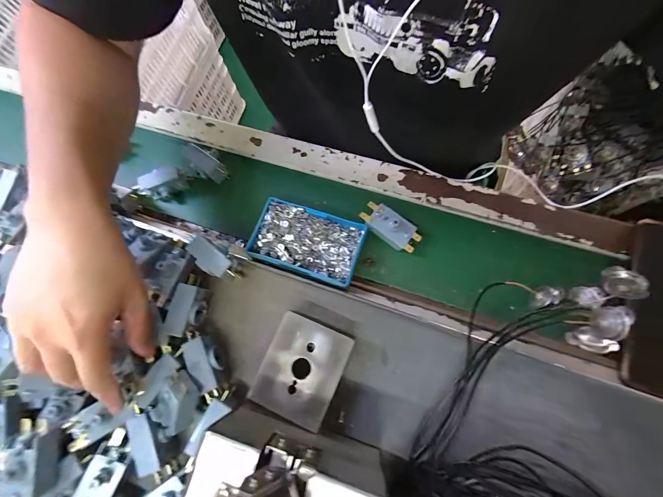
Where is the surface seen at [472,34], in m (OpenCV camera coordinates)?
(0.098, -0.149, 0.209)

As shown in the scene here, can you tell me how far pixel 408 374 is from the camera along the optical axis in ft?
0.89

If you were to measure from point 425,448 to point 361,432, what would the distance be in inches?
2.10

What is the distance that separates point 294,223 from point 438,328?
0.18 m

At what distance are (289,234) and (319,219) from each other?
1.48 inches

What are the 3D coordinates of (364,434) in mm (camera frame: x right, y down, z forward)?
(29, 163, 263)

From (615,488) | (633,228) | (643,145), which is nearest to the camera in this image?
(615,488)

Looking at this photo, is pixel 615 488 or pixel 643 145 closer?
pixel 615 488

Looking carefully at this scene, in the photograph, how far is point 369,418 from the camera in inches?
10.44

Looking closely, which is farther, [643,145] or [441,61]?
[643,145]

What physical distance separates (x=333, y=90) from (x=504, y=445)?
0.35 m

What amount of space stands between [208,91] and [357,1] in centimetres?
97.0

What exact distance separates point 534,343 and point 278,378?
25.2 centimetres

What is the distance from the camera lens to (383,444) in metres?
0.26

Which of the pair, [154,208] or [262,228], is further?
[154,208]

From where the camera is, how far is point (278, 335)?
0.27 metres

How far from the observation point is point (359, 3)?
219 mm

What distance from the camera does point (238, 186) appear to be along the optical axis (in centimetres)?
36.9

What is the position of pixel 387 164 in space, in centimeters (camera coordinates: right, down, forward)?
(6.7, -9.9, 35.6)

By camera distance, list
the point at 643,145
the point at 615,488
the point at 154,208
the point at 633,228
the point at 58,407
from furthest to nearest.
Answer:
the point at 643,145 > the point at 154,208 > the point at 633,228 > the point at 58,407 > the point at 615,488

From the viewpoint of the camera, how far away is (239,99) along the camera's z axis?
117.4cm

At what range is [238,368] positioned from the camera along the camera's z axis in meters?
0.28

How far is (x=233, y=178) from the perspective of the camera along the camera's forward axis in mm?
372
